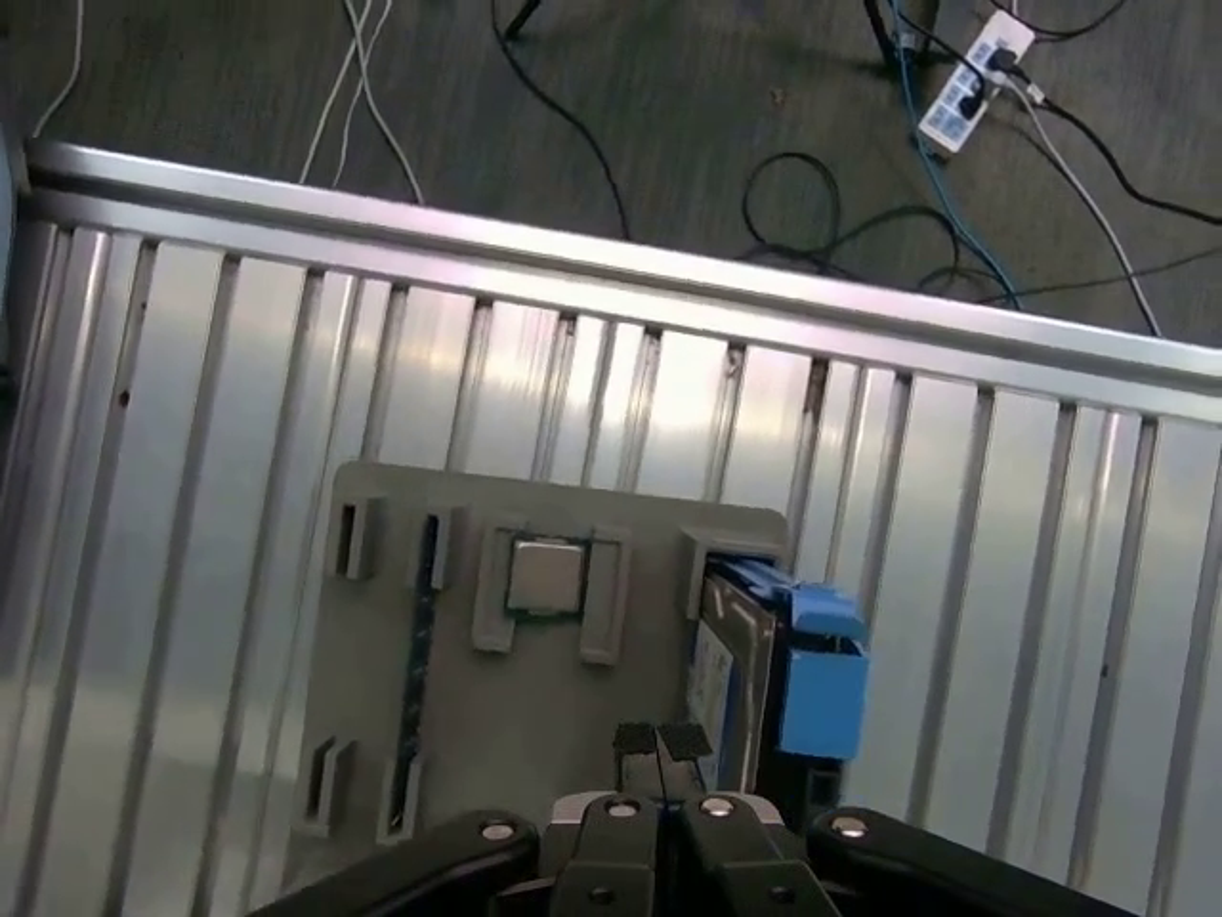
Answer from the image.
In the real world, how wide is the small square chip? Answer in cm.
about 3.1 centimetres
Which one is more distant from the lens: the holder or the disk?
the holder
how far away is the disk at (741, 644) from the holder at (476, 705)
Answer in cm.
about 16.2 centimetres
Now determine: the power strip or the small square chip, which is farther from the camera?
the power strip
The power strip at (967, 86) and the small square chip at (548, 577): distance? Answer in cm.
about 122.5 centimetres
